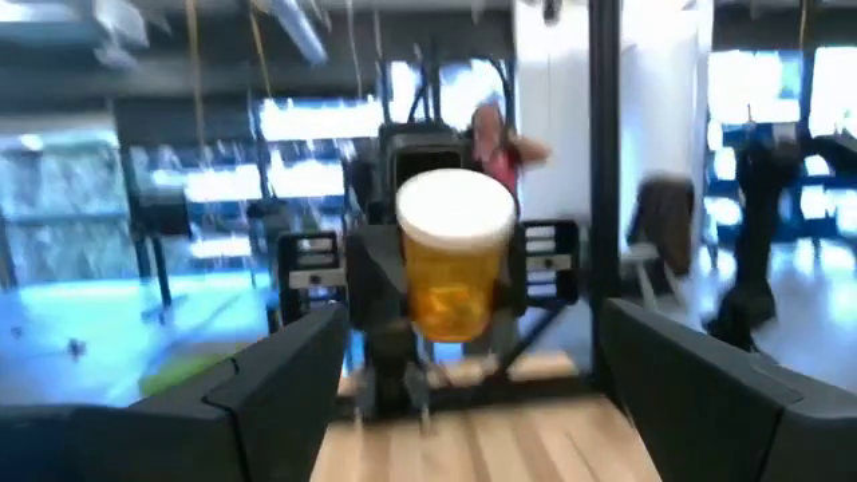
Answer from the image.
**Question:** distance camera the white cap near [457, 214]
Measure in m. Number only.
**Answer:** 0.157

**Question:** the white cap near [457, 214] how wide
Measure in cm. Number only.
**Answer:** 4.3

